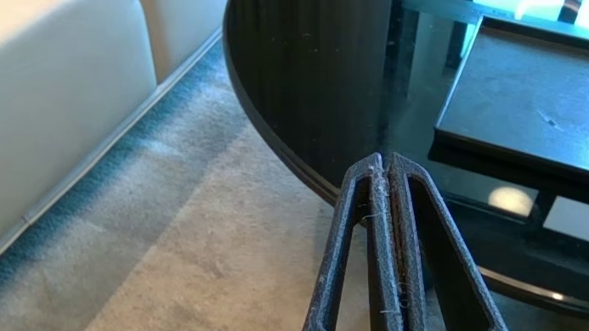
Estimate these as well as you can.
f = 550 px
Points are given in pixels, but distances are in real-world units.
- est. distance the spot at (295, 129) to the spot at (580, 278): 29.1 centimetres
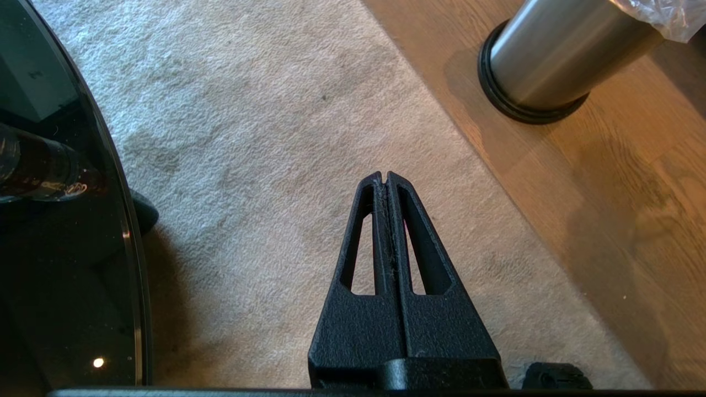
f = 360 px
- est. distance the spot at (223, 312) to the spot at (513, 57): 69.0 centimetres
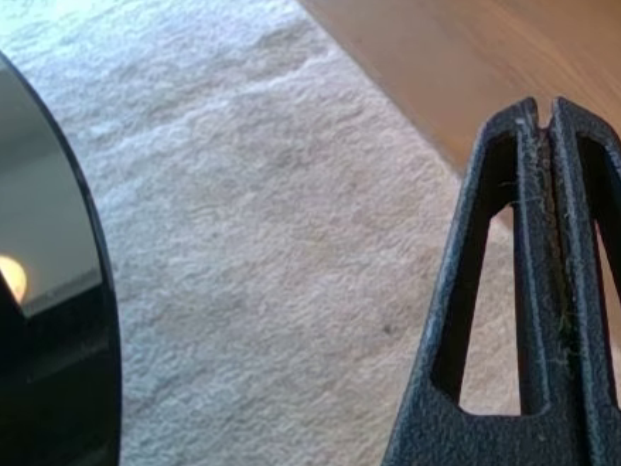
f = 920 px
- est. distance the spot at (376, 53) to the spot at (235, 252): 37.5 centimetres
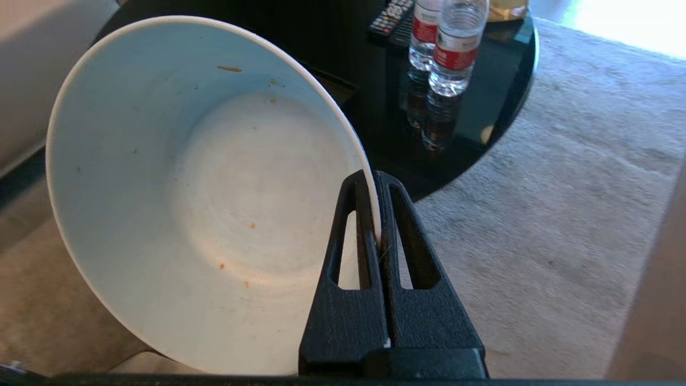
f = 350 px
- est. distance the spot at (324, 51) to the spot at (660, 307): 95.2 centimetres
